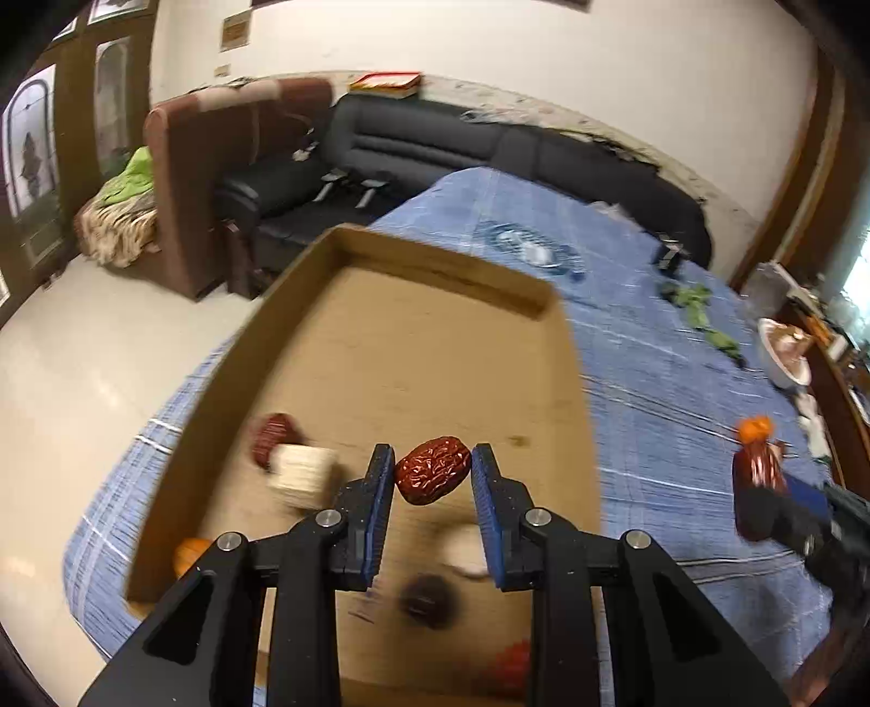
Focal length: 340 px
is the wrinkled red date over 1 centimeter wide
True or false? true
In the actual world, the blurred dark fruit near x=430, y=596 is how far from the wrinkled red date near x=433, y=471? (in centimetres) 6.2 centimeters
Determine the length of the wrinkled red date. (in centimetres) 2.9 centimeters
What depth does the camera see the blurred dark fruit at? (in centimetres) 11.9 centimeters
Tell me the distance from the viewpoint to the shallow cardboard tray. (in centimetres) 27.5 centimeters
